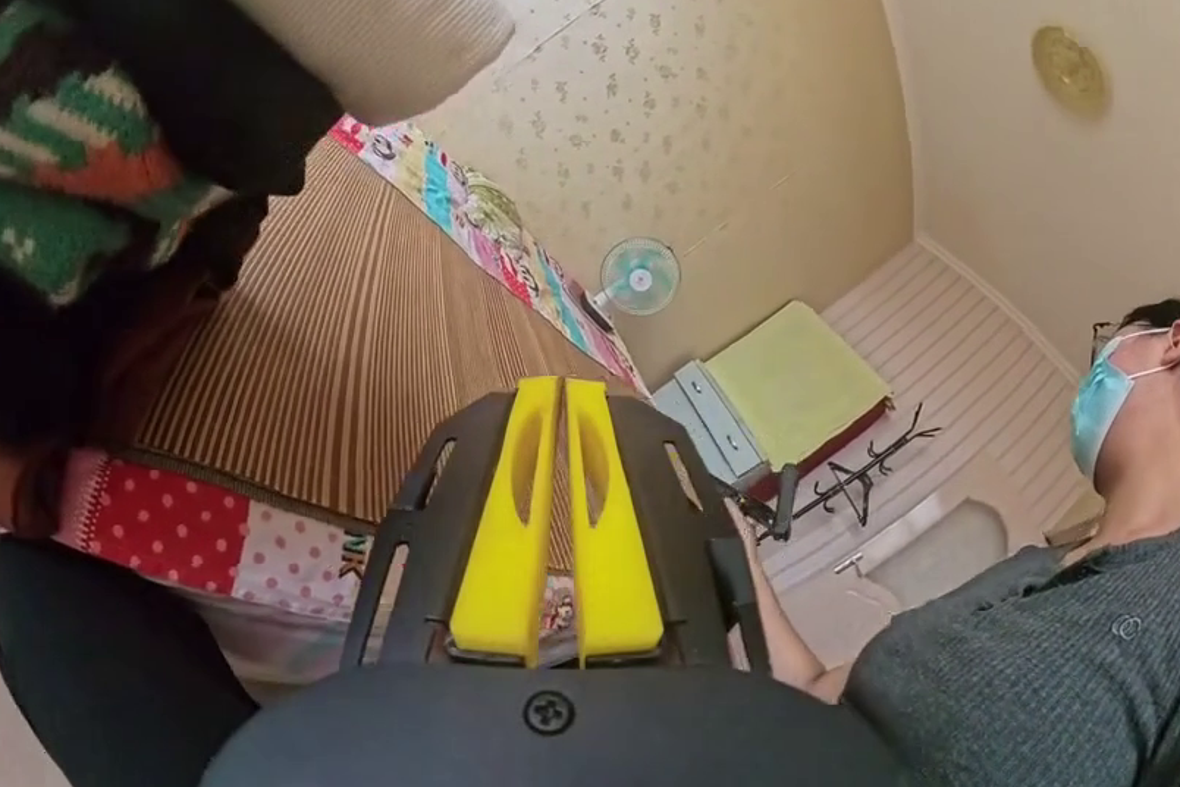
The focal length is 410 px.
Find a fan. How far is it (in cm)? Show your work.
Location: (637, 275)
Opposite edges: (601, 288), (678, 265)
Size in the image = √((678 - 601)² + (288 - 265)²) = 80 px
True size ≈ 48.2 cm
Depth = focal length · true size / size in the image = 410 · 48.2 / 80 = 247.0 cm
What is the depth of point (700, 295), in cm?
301.7
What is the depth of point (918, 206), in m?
2.898
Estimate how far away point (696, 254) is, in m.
2.750
